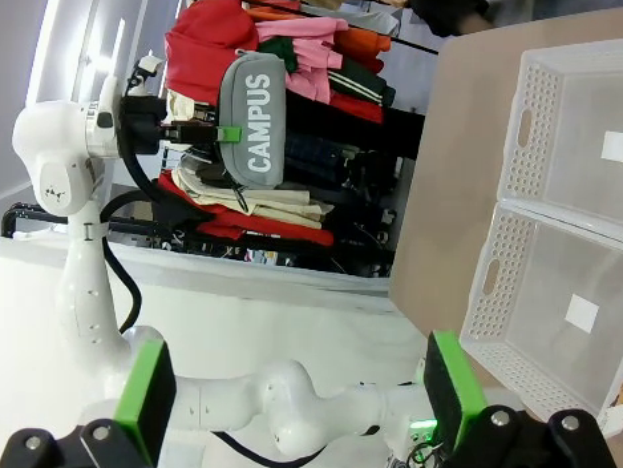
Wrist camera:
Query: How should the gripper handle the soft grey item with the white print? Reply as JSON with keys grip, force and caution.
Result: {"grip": "pinch the fabric body between both fingers", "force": "light to moderate", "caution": "it's soft and may sag or swing, so move it slowly"}
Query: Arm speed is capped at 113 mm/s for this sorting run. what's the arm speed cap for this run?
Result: 113 mm/s
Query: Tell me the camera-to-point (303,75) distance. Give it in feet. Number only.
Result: 6.0
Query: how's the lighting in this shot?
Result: Bright, with the white table a bit washed out
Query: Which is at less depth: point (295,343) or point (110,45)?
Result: point (295,343)
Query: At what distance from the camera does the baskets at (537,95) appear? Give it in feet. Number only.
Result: 2.0
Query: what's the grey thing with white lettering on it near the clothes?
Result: It's a grey zip pouch, like a pencil case, with CAMPUS printed on it.
